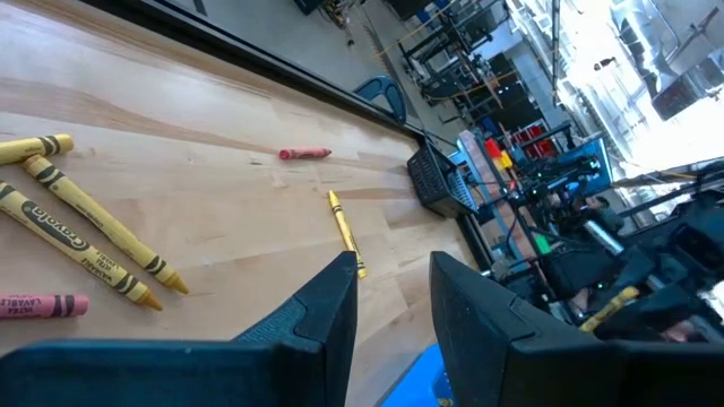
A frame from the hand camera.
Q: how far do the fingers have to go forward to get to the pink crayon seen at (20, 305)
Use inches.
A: ~0.7 inches
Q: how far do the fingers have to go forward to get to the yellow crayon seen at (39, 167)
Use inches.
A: ~2.5 inches
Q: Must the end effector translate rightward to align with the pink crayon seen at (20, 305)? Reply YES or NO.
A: NO
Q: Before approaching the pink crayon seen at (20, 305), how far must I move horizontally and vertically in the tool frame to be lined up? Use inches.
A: Left 5.5 inches, down 1.0 inches
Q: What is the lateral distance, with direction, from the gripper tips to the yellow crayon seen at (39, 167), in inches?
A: Left 6.2 inches
